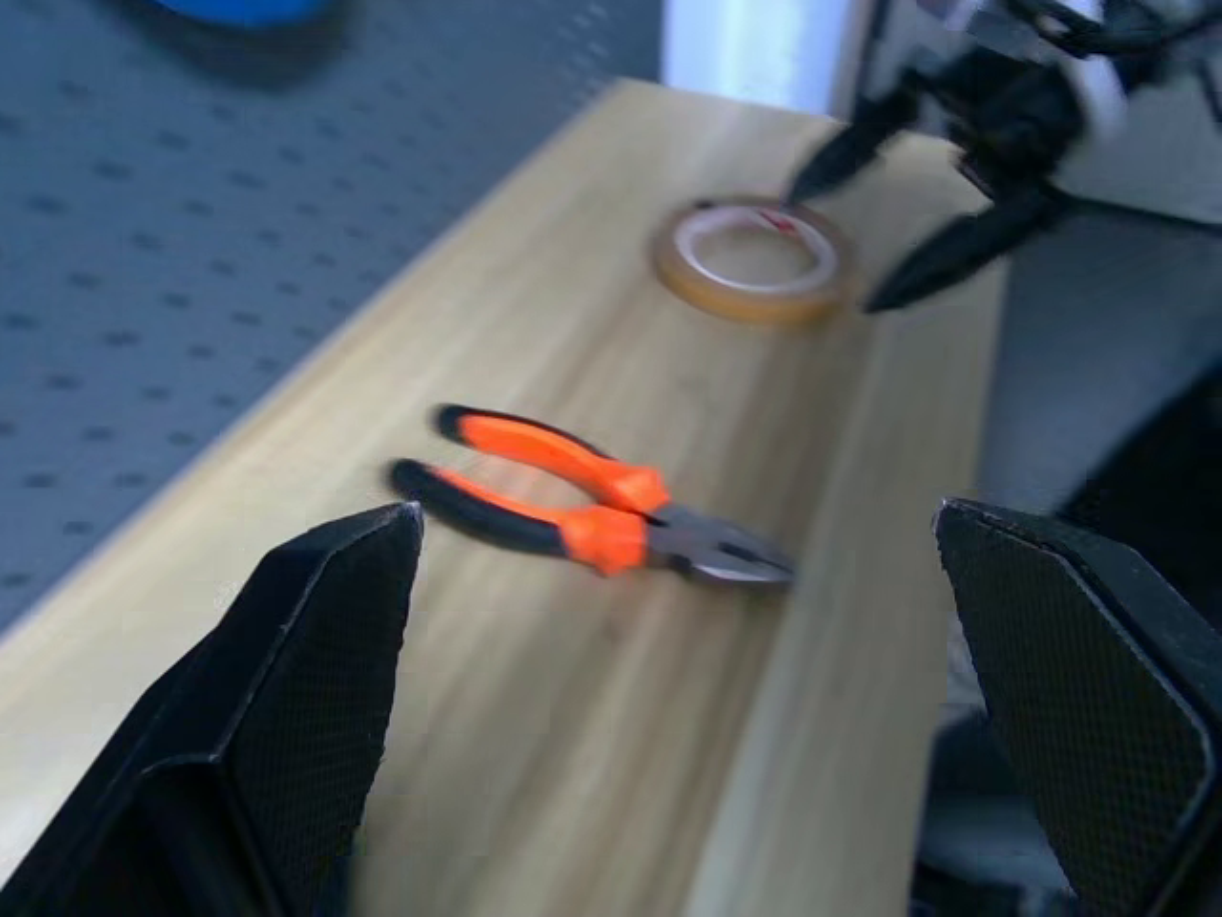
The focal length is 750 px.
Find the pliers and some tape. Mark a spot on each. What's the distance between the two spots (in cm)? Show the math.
Pliers: pixel (634, 526), depth ≈ 26.1 cm
Tape: pixel (701, 228), depth ≈ 41.2 cm
Difference across the image ≈ 15.7 cm
Depth difference = 41.2 - 26.1 = 15.1 cm
Straight-line distance = √(difference across the image² + depth difference²) = √(15.7² + 15.1²) = 21.8 cm
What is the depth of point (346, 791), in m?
0.076
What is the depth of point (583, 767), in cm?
22.3
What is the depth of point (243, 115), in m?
0.273
